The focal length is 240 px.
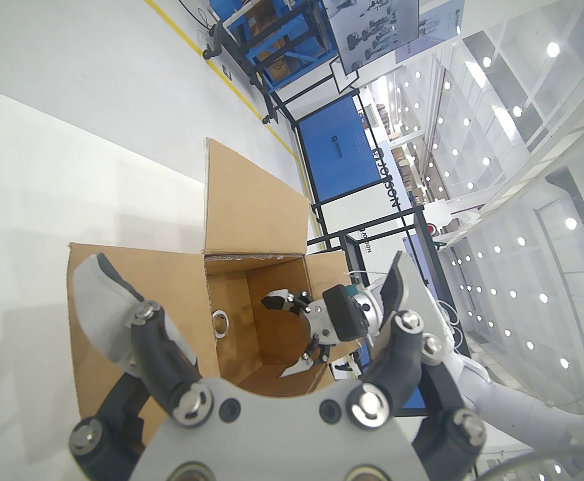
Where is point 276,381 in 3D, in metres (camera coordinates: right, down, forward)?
(-0.029, 0.260, 0.421)

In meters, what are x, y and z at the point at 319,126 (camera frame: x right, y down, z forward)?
(0.425, -1.754, 3.629)

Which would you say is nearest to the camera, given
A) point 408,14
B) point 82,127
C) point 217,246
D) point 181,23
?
point 217,246

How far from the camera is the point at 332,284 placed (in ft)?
1.800

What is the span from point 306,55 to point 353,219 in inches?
81.10

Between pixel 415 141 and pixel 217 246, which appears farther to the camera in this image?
pixel 415 141

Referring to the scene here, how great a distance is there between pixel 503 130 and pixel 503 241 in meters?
2.035

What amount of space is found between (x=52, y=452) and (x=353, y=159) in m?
3.626

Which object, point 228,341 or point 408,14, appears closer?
point 228,341

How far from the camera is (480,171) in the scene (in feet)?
13.723

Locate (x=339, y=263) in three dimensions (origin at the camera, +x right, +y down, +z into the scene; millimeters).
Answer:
(119, 59, 589)

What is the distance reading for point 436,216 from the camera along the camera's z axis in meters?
4.223

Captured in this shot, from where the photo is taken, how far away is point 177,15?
66.29 inches

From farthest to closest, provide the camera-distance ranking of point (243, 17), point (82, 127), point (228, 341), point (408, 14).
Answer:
point (243, 17), point (408, 14), point (82, 127), point (228, 341)

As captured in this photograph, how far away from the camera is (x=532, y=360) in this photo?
4070 millimetres

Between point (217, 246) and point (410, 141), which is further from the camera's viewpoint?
point (410, 141)

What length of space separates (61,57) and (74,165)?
1.080 metres

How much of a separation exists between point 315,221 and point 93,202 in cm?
310.8

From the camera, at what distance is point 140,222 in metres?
0.349

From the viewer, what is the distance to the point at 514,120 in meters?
3.290

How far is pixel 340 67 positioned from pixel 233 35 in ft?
4.128

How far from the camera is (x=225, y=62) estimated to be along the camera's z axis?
7.255 feet

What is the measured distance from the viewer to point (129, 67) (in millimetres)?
1150
